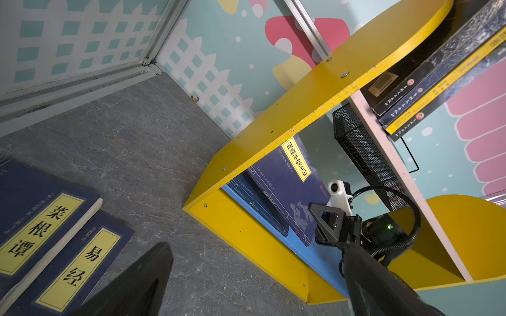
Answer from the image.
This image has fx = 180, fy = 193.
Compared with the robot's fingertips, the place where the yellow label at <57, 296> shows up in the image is lower.
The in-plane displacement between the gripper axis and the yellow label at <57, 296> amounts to 25.2 centimetres left and 16.6 centimetres down.
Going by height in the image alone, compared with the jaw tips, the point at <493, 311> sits lower.
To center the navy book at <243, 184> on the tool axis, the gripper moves 2.3 centimetres left and 13.2 centimetres down.
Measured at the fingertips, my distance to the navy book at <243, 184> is 27.5 centimetres.
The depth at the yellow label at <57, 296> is 22.5 centimetres.
